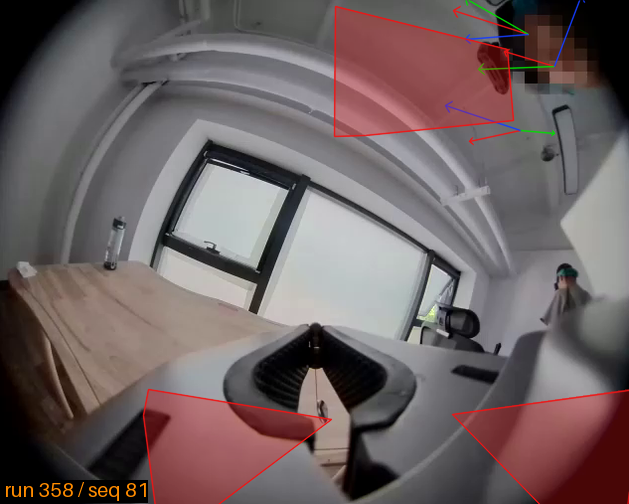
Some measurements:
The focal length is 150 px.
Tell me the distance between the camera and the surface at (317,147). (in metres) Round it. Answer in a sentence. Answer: Along the camera's viewing axis, the surface at (317,147) is 0.9 m out.
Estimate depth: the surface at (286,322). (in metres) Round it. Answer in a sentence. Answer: Along the camera's viewing axis, the surface at (286,322) is 1.2 m out.
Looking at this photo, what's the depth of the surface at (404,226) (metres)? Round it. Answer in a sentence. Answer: The surface at (404,226) has a depth from the camera of 1.3 m.
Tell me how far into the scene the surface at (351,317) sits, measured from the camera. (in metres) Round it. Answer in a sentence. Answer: The scene depth at the surface at (351,317) is 1.4 m.
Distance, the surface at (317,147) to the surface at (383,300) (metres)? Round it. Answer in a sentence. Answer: The straight-line distance between the surface at (317,147) and the surface at (383,300) is 1.5 m.
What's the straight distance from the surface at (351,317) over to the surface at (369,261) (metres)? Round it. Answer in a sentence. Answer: Measured point to point, the surface at (351,317) and the surface at (369,261) are 0.6 m apart.
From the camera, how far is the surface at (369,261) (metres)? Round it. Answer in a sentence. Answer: From the lens, the surface at (369,261) is about 1.4 m away.
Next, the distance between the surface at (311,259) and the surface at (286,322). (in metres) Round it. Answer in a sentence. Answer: The Euclidean distance from the surface at (311,259) to the surface at (286,322) measures 0.6 m.
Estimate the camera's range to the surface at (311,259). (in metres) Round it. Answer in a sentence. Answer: The z-distance from the camera to the surface at (311,259) is 1.3 m.
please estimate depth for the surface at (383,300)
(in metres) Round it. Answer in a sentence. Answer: The camera sees the surface at (383,300) at a depth of 1.5 m.
